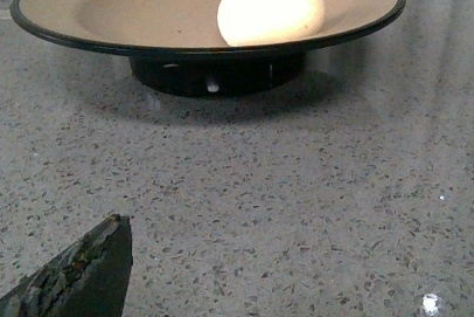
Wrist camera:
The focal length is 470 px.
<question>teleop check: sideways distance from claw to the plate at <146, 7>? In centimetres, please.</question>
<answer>9.5 left</answer>
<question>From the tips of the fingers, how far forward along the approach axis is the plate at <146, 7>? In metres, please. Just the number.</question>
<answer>0.240</answer>
